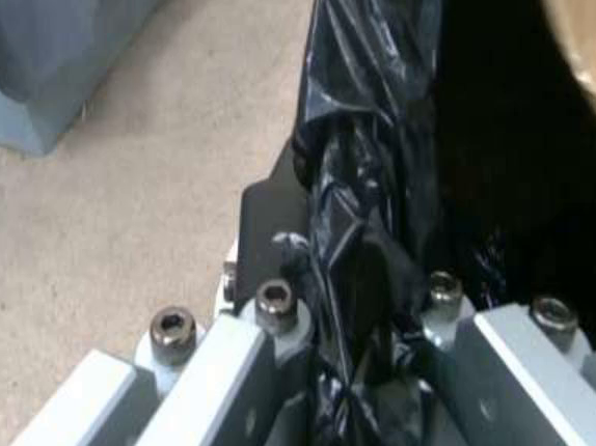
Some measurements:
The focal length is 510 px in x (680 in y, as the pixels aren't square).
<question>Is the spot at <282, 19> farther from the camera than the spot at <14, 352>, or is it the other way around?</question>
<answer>The spot at <282, 19></answer>
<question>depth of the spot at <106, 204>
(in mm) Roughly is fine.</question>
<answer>618 mm</answer>
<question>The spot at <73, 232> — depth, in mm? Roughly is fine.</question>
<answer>595 mm</answer>
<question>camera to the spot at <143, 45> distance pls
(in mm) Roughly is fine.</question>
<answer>798 mm</answer>
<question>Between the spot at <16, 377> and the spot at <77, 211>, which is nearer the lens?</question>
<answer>The spot at <16, 377></answer>
